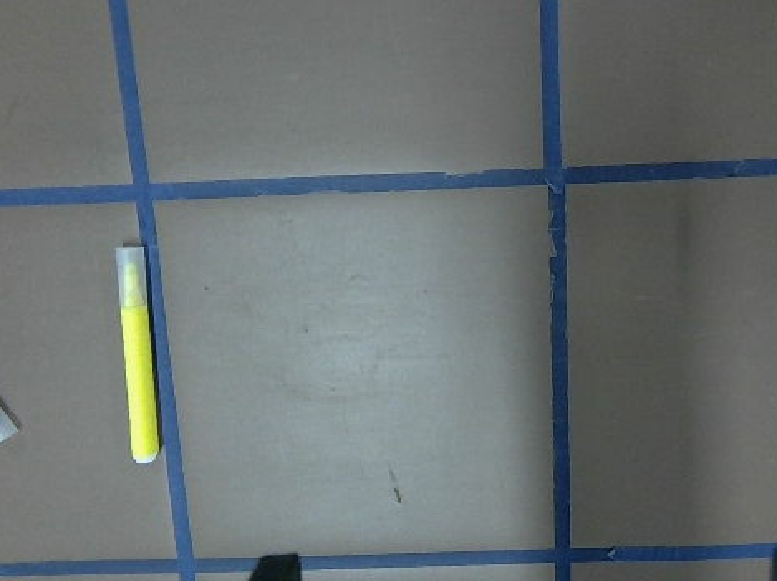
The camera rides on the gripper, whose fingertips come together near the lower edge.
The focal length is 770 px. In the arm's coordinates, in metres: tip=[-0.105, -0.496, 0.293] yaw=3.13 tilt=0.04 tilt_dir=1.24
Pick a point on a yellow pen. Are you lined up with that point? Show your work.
Yellow pen: at (138, 358)
Where the gripper would land: (502, 313)
Offset right in the picture ≈ -0.217 m
Offset up in the picture ≈ -0.022 m
Picture right, in the arm's axes = (cos(yaw), sin(yaw)) = (cos(3.13), sin(3.13)) = (-1.000, 0.012)
Picture up, in the arm's axes = (-sin(yaw), cos(yaw)) = (-0.012, -1.000)
Move = offset right * picture right + offset up * picture up = -0.217 * (-1.000, 0.012) + (-0.022) * (-0.012, -1.000) = (0.217, 0.019) m
New position = tip + move = (-0.105, -0.496) + (0.217, 0.019) = (0.112, -0.477) m
Distance to move = sqrt(0.217^2 + 0.019^2) = 0.218 m
Lined up (within 0.02 m)? 0.218 >= 0.02, so no
